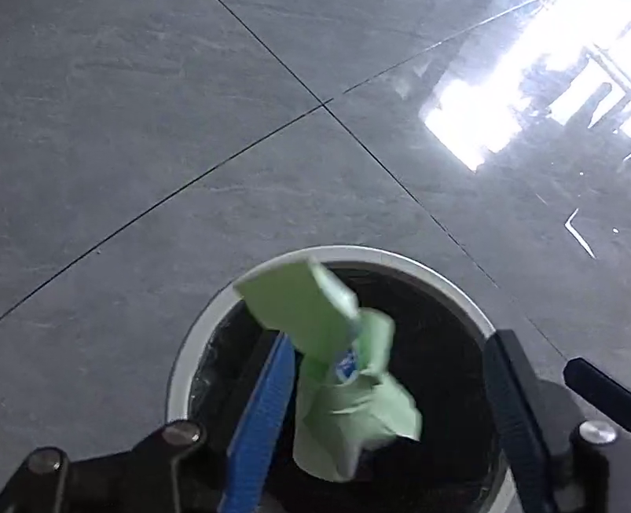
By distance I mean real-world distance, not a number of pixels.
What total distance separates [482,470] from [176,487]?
12.53 inches

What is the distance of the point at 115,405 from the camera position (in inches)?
20.02

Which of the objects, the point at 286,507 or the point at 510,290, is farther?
the point at 510,290

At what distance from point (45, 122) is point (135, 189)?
19.0 centimetres

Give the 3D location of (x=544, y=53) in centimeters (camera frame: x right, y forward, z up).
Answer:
(53.0, 96.8, 47.5)

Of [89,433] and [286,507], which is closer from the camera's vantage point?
[286,507]

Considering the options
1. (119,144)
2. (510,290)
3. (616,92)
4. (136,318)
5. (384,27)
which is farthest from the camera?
(616,92)

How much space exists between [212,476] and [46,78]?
0.761 metres

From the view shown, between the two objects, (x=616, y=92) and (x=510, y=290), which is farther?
(x=616, y=92)

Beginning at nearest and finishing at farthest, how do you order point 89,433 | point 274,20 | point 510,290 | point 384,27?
point 89,433, point 510,290, point 274,20, point 384,27

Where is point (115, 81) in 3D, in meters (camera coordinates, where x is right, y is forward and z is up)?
(-0.317, 0.666, 0.259)

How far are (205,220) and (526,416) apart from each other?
0.575m

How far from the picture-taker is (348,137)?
72.9 centimetres

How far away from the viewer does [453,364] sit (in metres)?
0.374

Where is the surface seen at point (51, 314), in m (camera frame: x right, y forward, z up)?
(-0.326, 0.526, -0.076)

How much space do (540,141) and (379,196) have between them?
38.7 cm

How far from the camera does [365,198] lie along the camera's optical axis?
27.28 inches

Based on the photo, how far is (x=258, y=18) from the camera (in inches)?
30.90

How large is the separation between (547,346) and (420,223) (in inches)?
10.84

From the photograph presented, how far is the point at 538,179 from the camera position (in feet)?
2.621

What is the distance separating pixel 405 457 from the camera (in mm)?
431

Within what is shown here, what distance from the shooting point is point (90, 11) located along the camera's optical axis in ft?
2.317

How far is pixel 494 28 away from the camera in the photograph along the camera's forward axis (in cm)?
95.3
